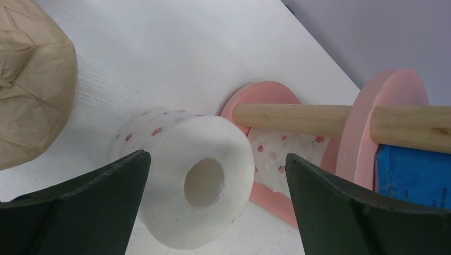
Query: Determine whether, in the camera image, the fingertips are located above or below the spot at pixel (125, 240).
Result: above
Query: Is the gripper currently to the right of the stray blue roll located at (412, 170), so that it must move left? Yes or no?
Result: no
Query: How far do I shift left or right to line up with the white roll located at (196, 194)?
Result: left 17 mm
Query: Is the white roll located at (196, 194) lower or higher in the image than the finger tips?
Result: lower
